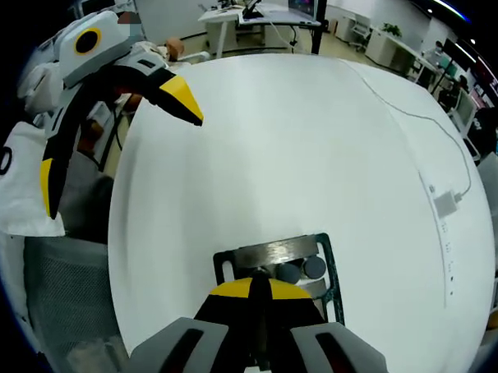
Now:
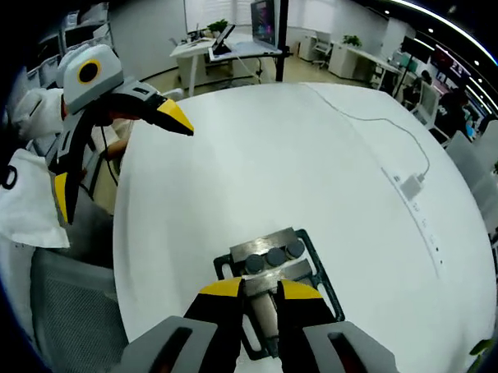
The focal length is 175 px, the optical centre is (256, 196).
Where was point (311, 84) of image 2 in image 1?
[351, 63]
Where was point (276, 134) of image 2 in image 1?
[309, 111]
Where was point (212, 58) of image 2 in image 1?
[241, 21]
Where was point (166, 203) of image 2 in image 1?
[171, 180]
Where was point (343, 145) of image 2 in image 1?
[382, 138]
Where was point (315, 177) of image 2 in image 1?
[348, 172]
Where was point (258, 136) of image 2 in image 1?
[287, 111]
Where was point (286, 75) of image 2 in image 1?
[322, 50]
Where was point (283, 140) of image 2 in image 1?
[316, 119]
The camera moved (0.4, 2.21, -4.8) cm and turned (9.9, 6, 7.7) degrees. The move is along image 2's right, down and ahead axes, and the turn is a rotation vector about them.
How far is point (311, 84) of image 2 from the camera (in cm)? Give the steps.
In image 1: (351, 63)
Lens distortion: too large to triangulate
Depth by eye ≈ 54.4 cm
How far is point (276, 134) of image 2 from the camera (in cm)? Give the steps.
In image 1: (309, 111)
Lens distortion: too large to triangulate
Depth by eye ≈ 36.2 cm
